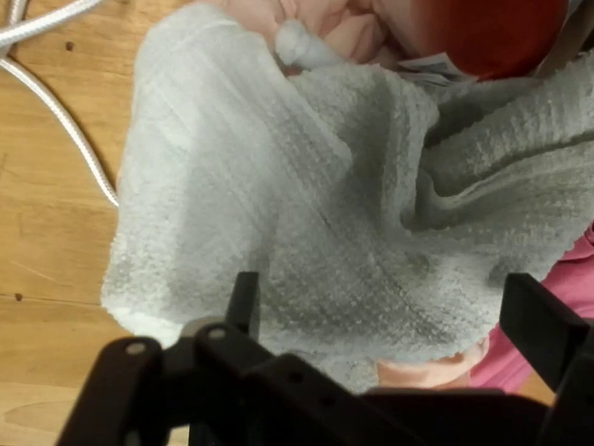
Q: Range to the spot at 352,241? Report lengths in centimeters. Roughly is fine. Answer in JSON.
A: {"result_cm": 17}
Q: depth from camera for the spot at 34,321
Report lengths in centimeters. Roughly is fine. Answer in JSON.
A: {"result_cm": 32}
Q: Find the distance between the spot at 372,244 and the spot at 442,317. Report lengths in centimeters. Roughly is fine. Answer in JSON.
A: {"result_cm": 4}
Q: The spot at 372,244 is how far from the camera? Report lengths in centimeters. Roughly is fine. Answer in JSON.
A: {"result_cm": 17}
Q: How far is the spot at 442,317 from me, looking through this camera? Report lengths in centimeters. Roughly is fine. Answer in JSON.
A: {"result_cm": 17}
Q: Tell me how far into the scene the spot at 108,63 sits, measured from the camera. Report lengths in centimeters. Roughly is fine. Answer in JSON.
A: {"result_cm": 24}
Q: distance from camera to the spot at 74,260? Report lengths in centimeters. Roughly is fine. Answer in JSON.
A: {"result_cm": 30}
